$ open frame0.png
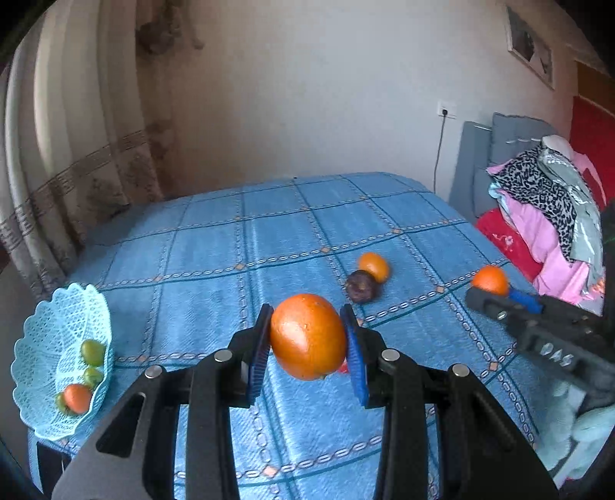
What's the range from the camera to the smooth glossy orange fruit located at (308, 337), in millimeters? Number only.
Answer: 91
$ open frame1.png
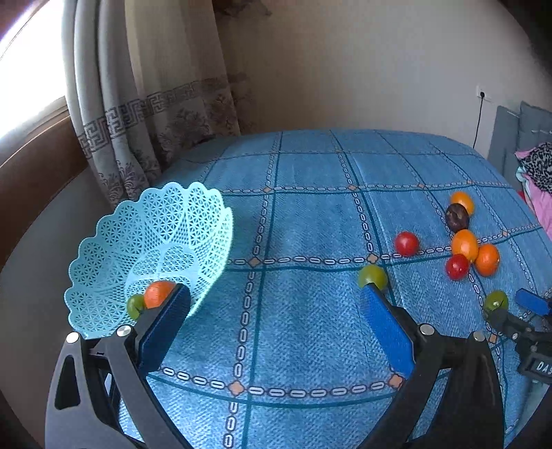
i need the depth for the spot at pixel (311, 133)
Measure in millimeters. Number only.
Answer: 487
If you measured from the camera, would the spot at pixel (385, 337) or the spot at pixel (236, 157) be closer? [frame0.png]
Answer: spot at pixel (385, 337)
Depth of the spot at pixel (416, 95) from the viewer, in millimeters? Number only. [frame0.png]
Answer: 1010
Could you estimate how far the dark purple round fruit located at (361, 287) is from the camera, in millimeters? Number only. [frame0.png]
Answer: 267
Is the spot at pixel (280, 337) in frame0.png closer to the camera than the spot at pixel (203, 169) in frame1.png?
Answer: yes
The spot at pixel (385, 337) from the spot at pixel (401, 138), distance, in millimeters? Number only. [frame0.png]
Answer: 1271
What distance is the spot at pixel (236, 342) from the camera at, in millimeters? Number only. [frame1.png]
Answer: 159
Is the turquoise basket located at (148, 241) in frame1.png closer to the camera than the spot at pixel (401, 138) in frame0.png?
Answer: yes
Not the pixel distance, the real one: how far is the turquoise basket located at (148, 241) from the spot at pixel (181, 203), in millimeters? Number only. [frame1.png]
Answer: 70
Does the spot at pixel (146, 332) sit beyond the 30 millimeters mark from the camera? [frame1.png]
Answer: yes
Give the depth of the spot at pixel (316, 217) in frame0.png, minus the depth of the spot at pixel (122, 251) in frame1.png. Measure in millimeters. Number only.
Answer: 189
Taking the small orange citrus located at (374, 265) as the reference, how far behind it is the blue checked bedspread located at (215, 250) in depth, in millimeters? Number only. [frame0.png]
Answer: 62
